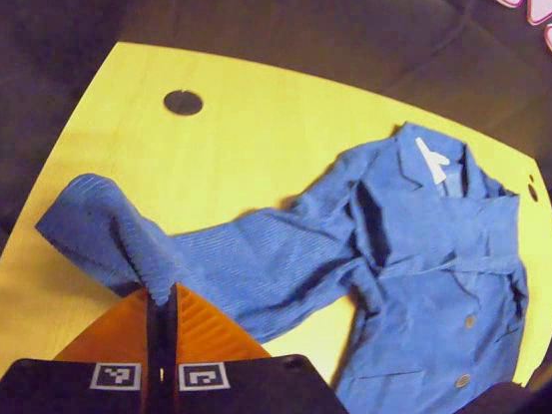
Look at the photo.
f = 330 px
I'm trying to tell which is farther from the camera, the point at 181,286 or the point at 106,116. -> the point at 106,116
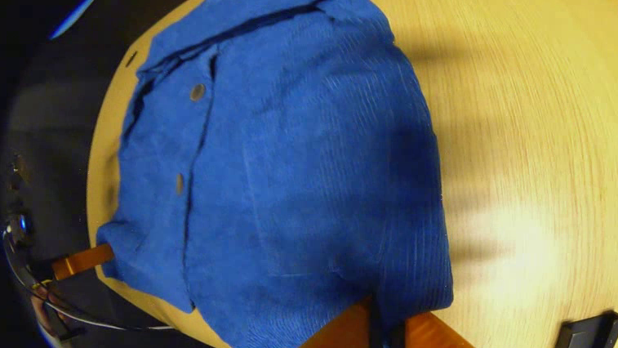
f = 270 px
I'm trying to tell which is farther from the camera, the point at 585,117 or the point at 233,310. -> the point at 233,310
